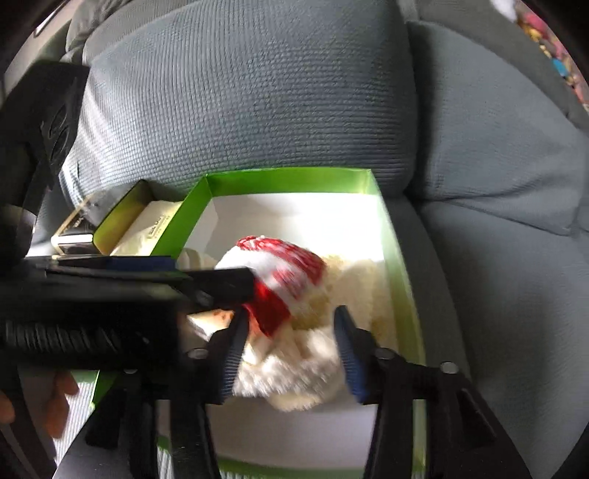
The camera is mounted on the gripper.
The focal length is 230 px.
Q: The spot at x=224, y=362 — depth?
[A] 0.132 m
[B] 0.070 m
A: B
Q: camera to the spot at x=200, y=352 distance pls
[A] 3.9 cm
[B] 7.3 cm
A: B
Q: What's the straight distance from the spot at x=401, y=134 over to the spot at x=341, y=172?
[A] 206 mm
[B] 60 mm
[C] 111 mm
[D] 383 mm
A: C
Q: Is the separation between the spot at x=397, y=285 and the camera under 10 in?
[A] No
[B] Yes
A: B
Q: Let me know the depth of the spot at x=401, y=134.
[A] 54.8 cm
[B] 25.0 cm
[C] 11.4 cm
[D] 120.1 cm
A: B
